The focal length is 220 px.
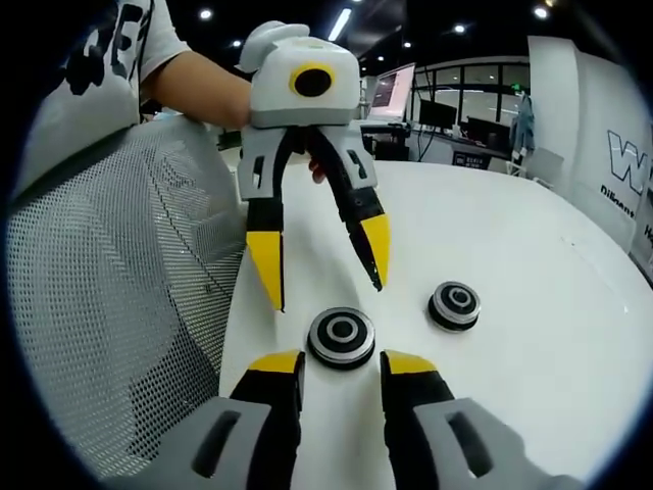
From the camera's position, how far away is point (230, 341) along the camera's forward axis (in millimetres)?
139

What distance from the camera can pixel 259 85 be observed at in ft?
0.317

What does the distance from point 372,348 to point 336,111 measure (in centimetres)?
15.8

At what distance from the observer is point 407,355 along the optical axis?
9.4 centimetres

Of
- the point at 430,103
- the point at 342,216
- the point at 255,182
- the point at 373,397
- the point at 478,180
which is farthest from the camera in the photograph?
the point at 430,103

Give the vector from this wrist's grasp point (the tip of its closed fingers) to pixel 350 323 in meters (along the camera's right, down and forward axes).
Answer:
(0.005, -0.016, 0.008)

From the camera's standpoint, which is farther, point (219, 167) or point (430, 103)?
point (430, 103)

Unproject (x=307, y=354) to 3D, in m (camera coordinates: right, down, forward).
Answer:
(-0.019, 0.070, 0.134)

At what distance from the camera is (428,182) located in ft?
1.481

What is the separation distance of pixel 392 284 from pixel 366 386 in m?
0.098

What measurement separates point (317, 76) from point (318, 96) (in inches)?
0.60

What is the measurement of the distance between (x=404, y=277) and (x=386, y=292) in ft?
0.094

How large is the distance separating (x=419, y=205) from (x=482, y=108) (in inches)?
144.81

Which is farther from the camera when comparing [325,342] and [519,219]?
[519,219]

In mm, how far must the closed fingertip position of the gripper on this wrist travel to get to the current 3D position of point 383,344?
32

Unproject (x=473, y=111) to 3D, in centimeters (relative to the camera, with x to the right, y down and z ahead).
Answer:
(226.5, -229.2, 247.5)

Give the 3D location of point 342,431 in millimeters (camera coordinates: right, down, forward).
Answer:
(3, 102, 91)

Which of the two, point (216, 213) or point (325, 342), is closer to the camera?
point (325, 342)

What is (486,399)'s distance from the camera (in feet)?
0.303

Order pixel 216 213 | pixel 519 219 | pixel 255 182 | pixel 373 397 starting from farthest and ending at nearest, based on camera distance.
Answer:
pixel 519 219
pixel 216 213
pixel 255 182
pixel 373 397

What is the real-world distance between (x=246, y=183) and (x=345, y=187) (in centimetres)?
6.7

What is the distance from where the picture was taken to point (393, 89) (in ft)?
2.002

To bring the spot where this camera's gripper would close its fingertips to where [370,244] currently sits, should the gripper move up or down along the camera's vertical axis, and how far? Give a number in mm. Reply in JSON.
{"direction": "up", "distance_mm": 66}

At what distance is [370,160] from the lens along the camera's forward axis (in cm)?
15.0

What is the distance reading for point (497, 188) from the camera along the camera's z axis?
47.6cm

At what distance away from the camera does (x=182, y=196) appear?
17.5 centimetres

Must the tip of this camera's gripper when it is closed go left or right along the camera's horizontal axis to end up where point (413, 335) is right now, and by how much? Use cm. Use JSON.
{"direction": "right", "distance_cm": 5.3}
